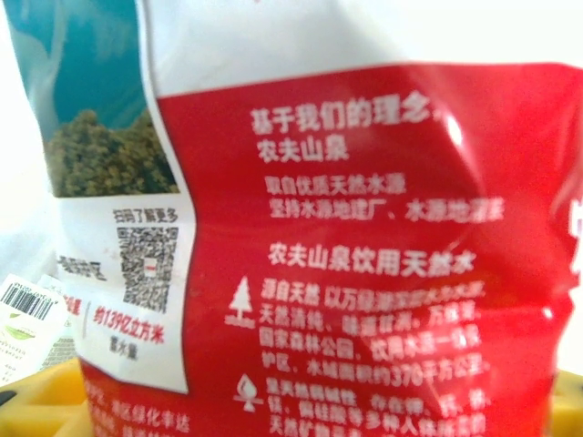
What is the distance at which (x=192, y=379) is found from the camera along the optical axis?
52mm

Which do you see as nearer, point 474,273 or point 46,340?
point 474,273

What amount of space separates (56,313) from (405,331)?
0.190 metres

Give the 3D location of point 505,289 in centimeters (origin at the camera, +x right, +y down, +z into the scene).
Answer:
(2.9, 1.0, 4.9)

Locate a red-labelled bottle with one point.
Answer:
[364, 228]

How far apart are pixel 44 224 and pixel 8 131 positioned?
90 millimetres

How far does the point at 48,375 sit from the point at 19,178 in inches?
9.87

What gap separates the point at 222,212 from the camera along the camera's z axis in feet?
0.172

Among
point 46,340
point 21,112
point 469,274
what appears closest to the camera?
point 469,274

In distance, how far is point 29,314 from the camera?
0.177 m

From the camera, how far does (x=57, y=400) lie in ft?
0.200

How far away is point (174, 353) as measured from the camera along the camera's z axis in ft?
0.170

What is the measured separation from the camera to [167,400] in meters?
0.052

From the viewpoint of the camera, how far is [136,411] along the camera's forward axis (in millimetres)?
53

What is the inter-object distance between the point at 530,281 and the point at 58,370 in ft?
0.280

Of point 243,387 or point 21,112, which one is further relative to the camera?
point 21,112

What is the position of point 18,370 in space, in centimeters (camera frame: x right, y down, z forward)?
(-13.1, 7.4, 17.1)

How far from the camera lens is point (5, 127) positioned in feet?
0.904
